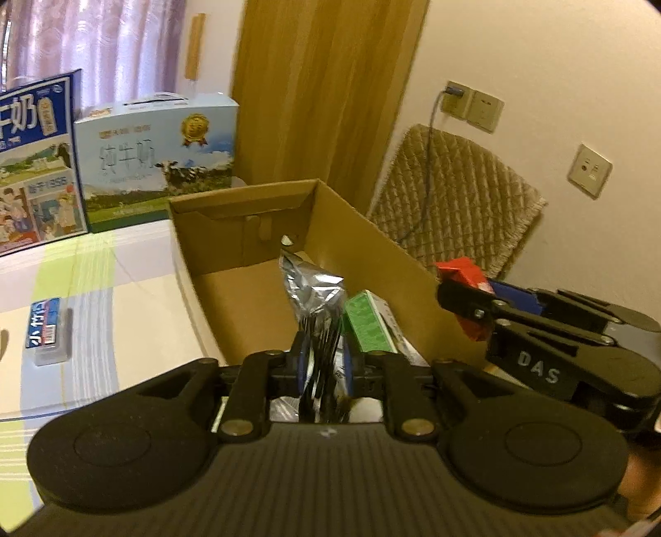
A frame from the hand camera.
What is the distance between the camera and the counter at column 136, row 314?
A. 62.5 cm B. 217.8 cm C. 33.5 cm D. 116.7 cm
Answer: C. 33.5 cm
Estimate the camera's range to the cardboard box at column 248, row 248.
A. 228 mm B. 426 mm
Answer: B. 426 mm
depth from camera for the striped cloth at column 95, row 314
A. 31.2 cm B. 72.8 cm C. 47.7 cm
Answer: A. 31.2 cm
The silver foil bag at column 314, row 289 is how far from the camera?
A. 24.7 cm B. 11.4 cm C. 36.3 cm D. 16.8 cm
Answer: C. 36.3 cm
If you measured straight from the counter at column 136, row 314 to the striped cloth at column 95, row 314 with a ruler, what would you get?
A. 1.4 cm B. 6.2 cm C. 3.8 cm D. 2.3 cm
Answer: B. 6.2 cm
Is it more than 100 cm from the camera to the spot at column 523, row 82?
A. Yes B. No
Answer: B. No
